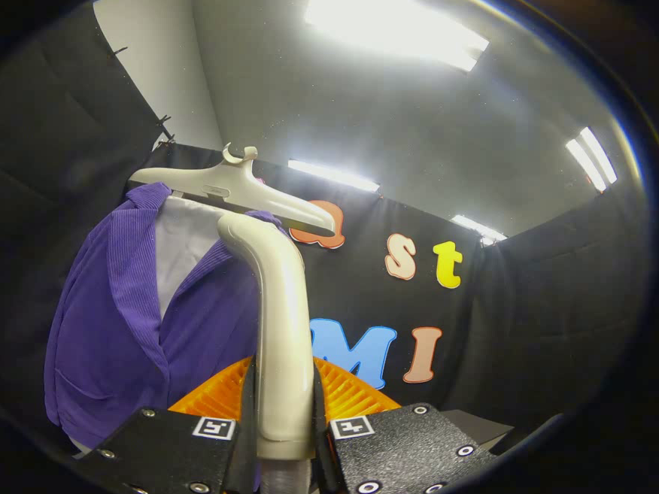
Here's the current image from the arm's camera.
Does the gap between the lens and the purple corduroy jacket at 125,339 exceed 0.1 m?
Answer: Yes.
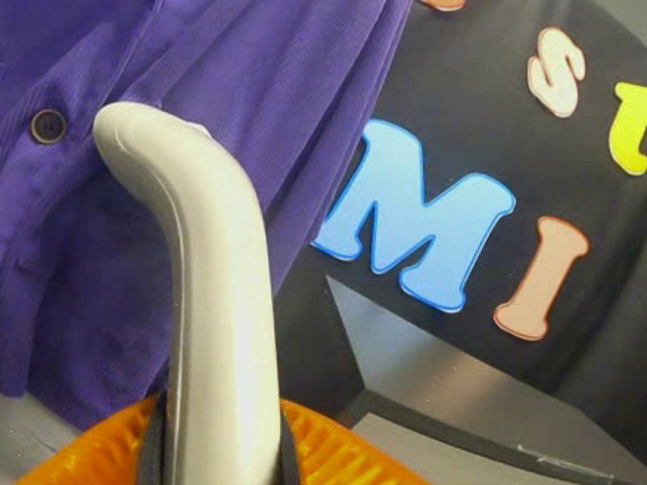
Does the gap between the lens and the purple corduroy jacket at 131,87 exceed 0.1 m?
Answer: Yes.
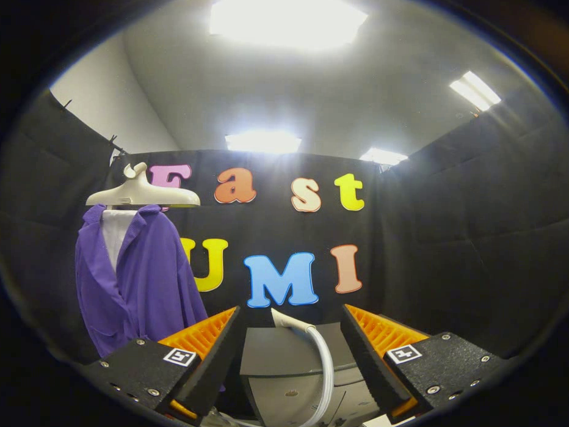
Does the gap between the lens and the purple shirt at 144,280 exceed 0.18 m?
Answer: Yes.
